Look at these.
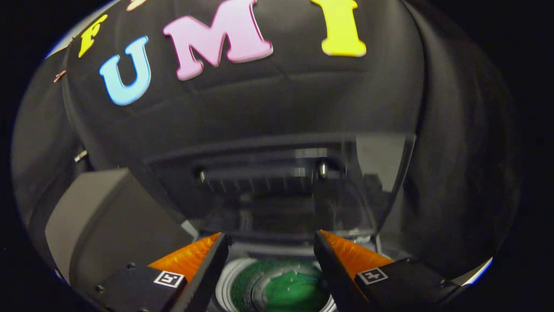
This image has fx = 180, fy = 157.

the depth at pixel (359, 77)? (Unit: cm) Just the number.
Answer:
56.2
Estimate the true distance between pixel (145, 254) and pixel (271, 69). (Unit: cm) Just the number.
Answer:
69.4
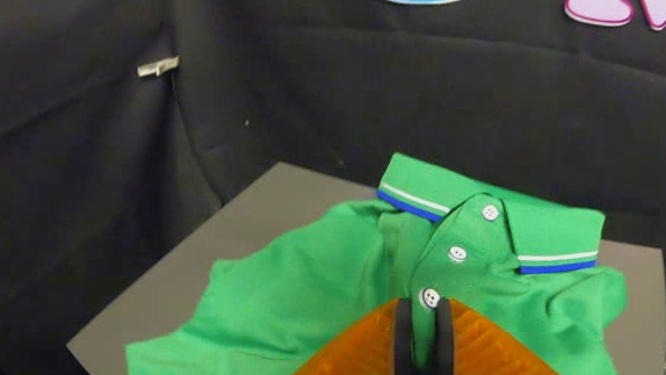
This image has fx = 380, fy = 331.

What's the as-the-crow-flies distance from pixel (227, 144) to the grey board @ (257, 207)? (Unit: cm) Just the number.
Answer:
74.7
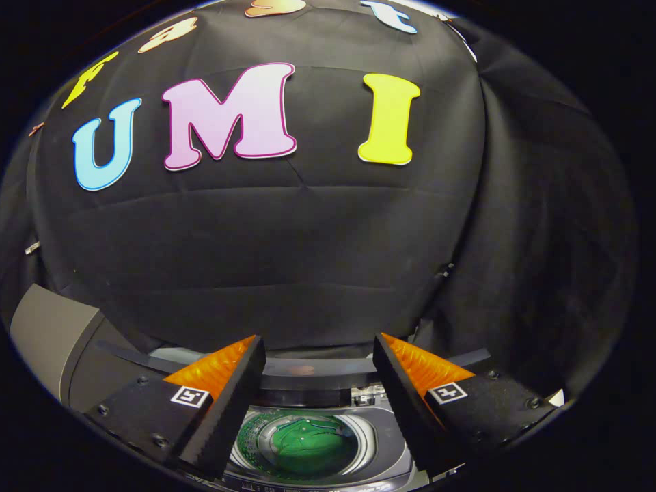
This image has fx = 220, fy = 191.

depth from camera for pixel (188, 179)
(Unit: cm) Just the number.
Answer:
47.9
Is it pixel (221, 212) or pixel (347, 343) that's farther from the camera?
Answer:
pixel (347, 343)
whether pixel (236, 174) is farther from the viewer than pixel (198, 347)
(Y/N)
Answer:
N.
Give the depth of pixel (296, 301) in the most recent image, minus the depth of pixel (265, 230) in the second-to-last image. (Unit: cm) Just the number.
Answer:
39.4
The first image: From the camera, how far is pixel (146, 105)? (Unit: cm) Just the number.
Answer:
60.7
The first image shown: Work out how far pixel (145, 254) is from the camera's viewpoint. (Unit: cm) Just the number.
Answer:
21.2
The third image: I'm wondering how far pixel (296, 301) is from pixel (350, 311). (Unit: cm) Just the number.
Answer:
20.8
